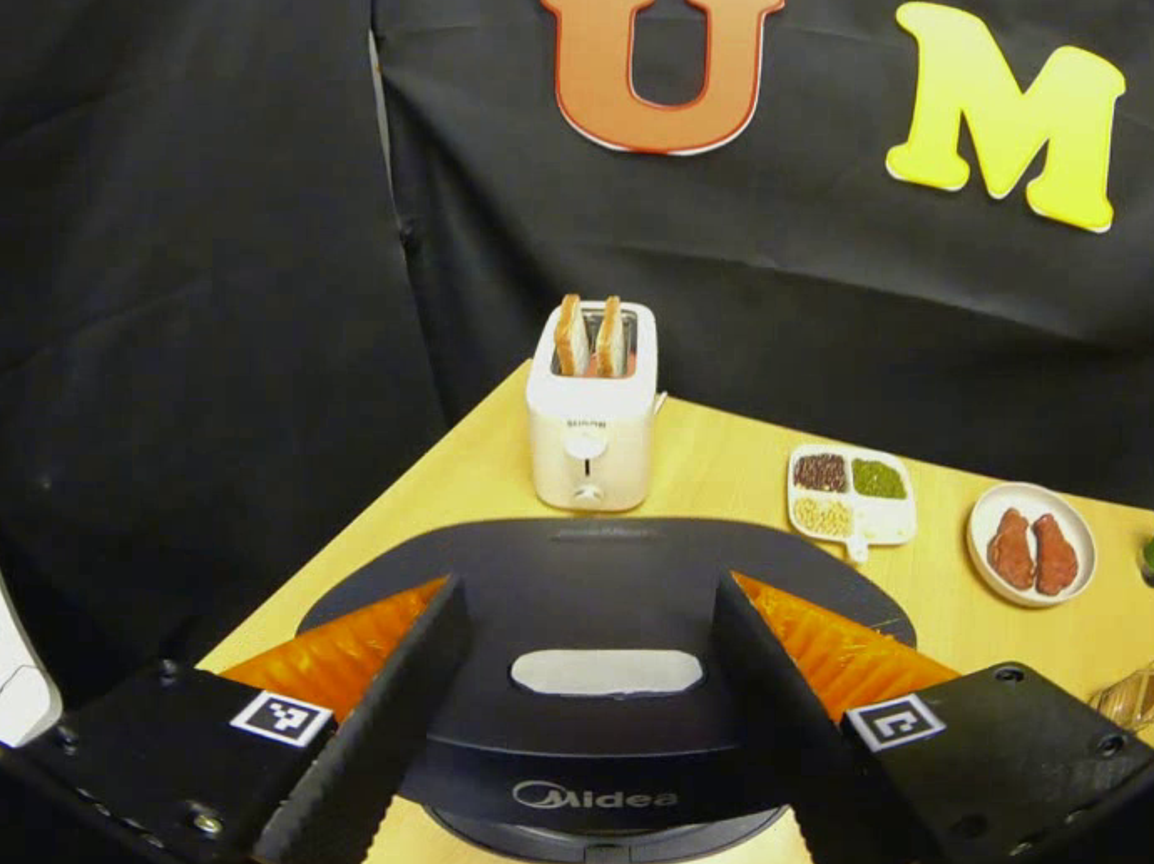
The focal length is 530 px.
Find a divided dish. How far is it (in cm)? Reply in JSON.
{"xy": [850, 495], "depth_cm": 52.6}
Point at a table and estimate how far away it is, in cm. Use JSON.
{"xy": [714, 478], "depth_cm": 57.3}
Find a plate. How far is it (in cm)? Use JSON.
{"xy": [1032, 545], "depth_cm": 43.3}
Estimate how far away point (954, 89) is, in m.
0.452
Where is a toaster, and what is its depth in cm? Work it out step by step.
Position in the image: (592, 408)
Endpoints: (529, 409), (656, 404)
Span in the image = sqrt((656 - 529)**2 + (409 - 404)**2) = 127 px
Actual span ~ 11.2 cm
Depth = focal length * actual span / span in the image = 530 * 11.2 / 127 = 46.7 cm
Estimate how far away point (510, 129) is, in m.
0.677
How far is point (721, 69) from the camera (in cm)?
55.5
